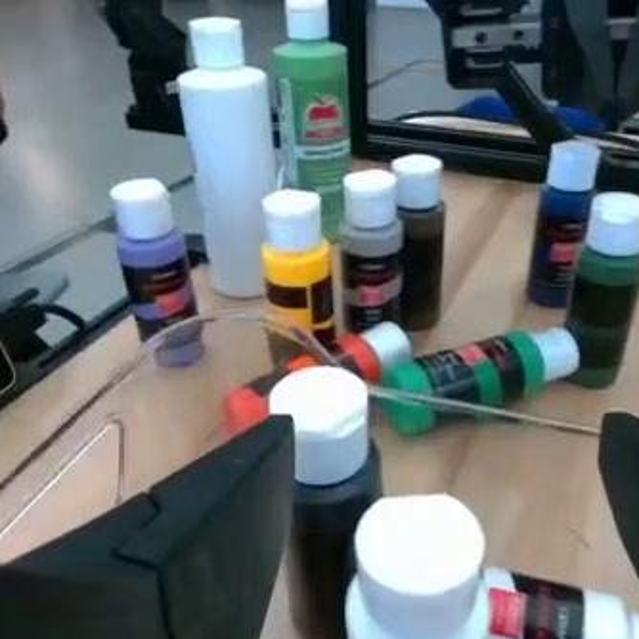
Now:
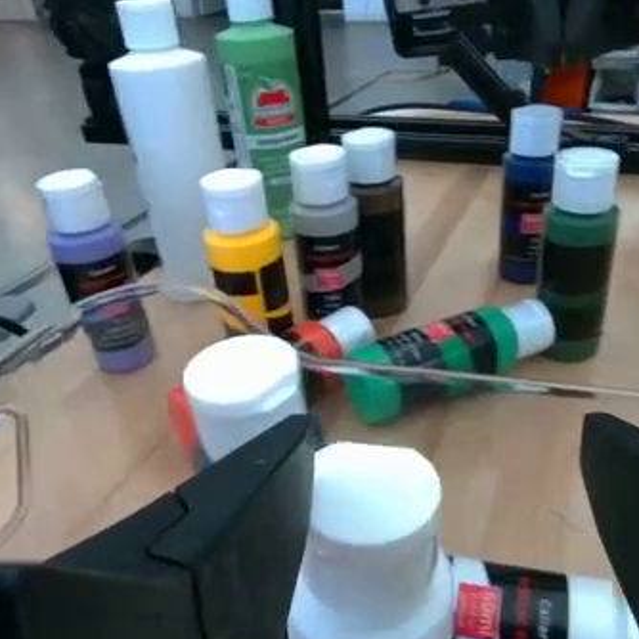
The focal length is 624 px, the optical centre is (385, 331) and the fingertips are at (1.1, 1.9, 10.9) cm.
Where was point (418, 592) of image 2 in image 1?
[460, 624]
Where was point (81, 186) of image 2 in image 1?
[151, 198]
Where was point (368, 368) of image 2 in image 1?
[411, 397]
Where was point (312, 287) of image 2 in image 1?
[354, 301]
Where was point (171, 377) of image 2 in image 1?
[223, 378]
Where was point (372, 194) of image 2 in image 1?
[417, 218]
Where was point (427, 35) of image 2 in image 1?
[480, 68]
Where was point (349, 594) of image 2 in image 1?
[402, 624]
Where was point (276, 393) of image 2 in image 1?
[349, 423]
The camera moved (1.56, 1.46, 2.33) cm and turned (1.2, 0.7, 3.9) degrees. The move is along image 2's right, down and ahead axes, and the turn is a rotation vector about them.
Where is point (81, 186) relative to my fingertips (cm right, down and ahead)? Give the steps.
Same point in image 1: (151, 198)
Lens distortion: small
Corrected for the turn = (151, 198) rotated by (-1.2, -0.7, -3.9) degrees = (135, 227)
Disparity in x = 135 - 81 = 54 px
Pixels from centre = 135 - 385 = -250 px
Depth = (focal length * move right - pixels from centre * move ahead) / disparity = (624 * 1.56 - (-250) * 2.33) / 54 = (973.44 - (-582.5)) / 54 = 1555.94 / 54 = 28.8 cm
Right of the camera = (x - centre x) * depth / focal length = (81 - 385) * 28.8 / 624 = -14.0 cm
Down from the camera = (y - centre y) * depth / focal length = (186 - 331) * 28.8 / 624 = -6.7 cm
Offset = (right, down, depth) - fingertips = (-14.0, -6.7, 28.8) - (1.1, 1.9, 10.9) = (-15.1, -8.6, 17.9) cm
Between the fingers? no
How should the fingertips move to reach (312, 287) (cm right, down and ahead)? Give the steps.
Same point in image 1: (354, 301)
Lens distortion: small
Corrected for the turn = (354, 301) rotated by (-1.2, -0.7, -3.9) degrees = (345, 316)
Disparity in x = 345 - 312 = 33 px
Pixels from centre = 345 - 385 = -40 px
Depth = (focal length * move right - pixels from centre * move ahead) / disparity = (624 * 1.56 - (-40) * 2.33) / 33 = (973.44 - (-93.2)) / 33 = 1066.64 / 33 = 32.3 cm
Right of the camera = (x - centre x) * depth / focal length = (312 - 385) * 32.3 / 624 = -3.8 cm
Down from the camera = (y - centre y) * depth / focal length = (287 - 331) * 32.3 / 624 = -2.3 cm
Offset = (right, down, depth) - fingertips = (-3.8, -2.3, 32.3) - (1.1, 1.9, 10.9) = (-4.9, -4.2, 21.4) cm
Between the fingers? no
